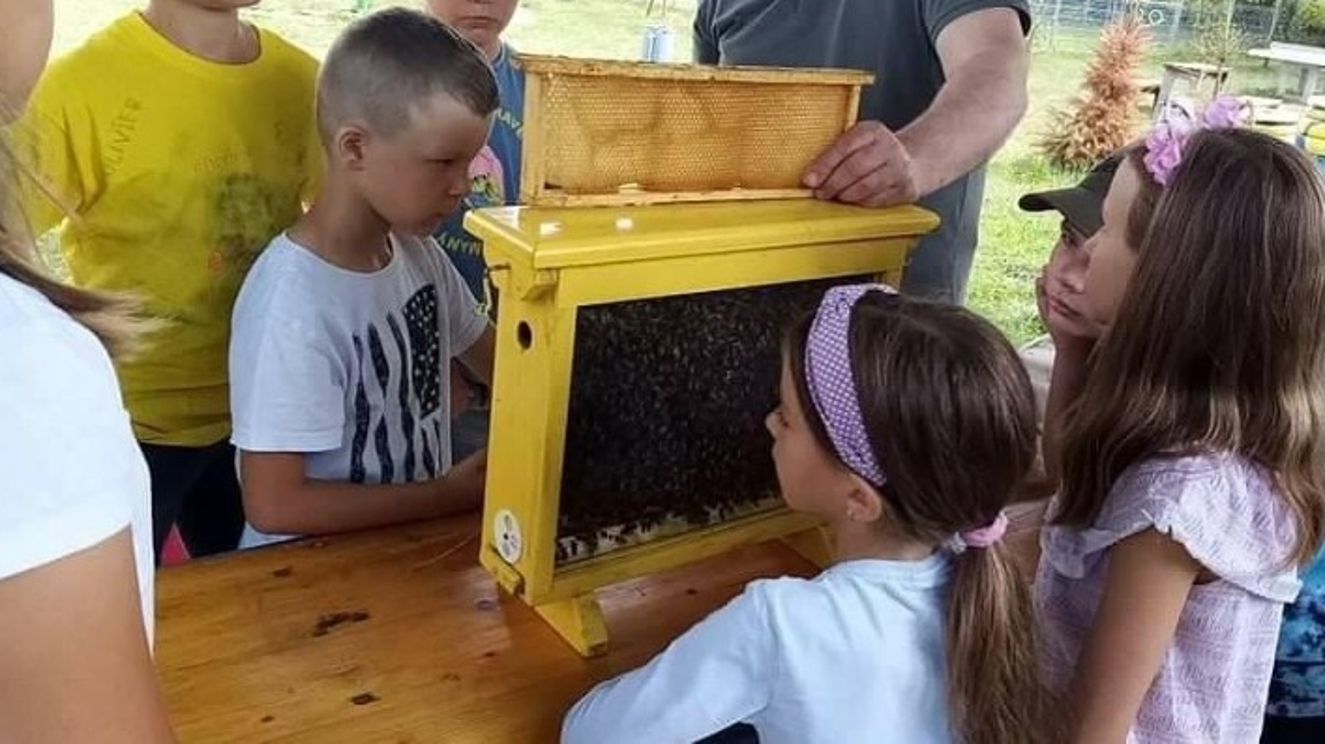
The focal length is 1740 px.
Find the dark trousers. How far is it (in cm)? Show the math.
Location: (195, 497)
Edge pixels: (178, 448), (214, 553)
Apparent span = sqrt((214 - 178)^2 + (553 - 448)^2) = 111 px
Physical span: about 12.1 cm
Distance from the camera = focal length * physical span / apparent span = 1740 * 12.1 / 111 = 189.7 cm
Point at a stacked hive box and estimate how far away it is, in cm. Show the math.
Location: (656, 317)
Edge pixels: (566, 638), (729, 70)
Apparent span = sqrt((729 - 566)^2 + (638 - 70)^2) = 591 px
Physical span: about 49.3 cm
Distance from the camera = focal length * physical span / apparent span = 1740 * 49.3 / 591 = 145.1 cm
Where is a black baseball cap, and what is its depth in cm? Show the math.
Location: (1078, 197)
Edge pixels: (1024, 210), (1121, 163)
Apparent span = sqrt((1121 - 1024)^2 + (210 - 163)^2) = 108 px
Physical span: about 10.9 cm
Distance from the camera = focal length * physical span / apparent span = 1740 * 10.9 / 108 = 175.6 cm
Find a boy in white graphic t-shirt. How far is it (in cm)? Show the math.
Location: (366, 298)
Edge pixels: (325, 531), (418, 14)
Apparent span = sqrt((418 - 325)^2 + (531 - 14)^2) = 525 px
Physical span: about 50.9 cm
Distance from the camera = focal length * physical span / apparent span = 1740 * 50.9 / 525 = 168.7 cm
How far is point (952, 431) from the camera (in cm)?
135.1
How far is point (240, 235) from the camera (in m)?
1.834
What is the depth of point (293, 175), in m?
1.877
